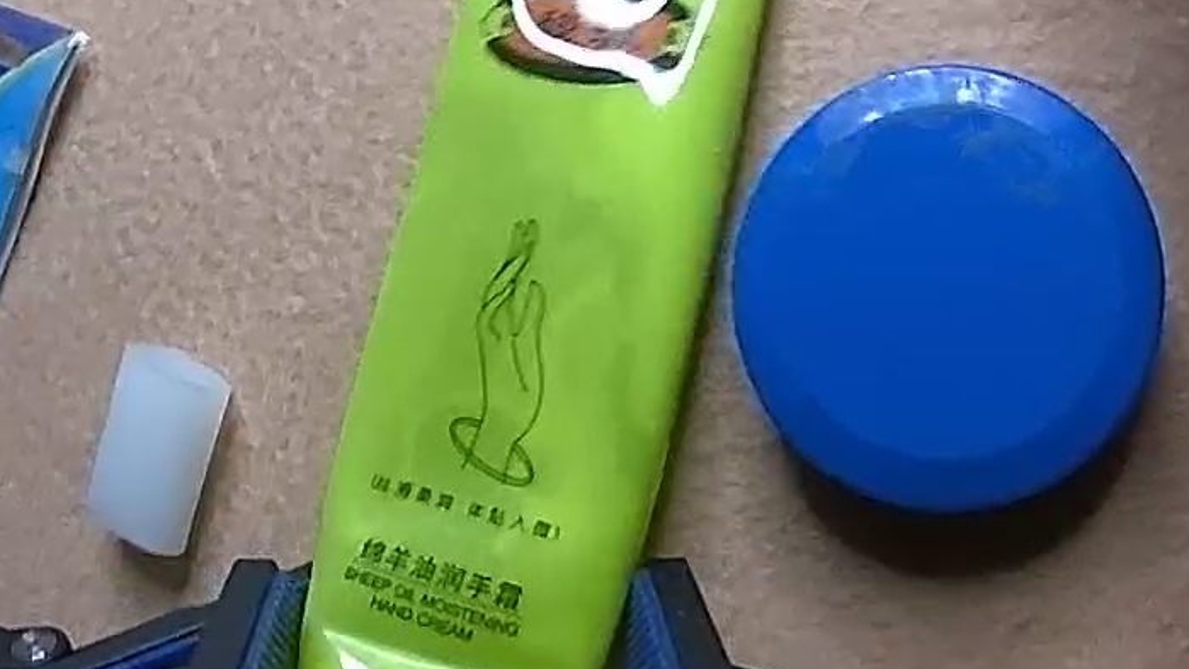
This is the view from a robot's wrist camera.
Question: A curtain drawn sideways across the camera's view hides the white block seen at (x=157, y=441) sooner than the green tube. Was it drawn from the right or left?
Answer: left

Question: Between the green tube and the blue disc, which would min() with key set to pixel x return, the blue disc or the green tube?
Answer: the green tube

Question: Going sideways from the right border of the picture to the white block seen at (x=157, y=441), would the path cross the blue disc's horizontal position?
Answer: yes

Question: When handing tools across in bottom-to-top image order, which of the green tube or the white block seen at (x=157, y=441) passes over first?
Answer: the white block

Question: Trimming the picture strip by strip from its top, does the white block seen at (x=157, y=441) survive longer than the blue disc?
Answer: yes

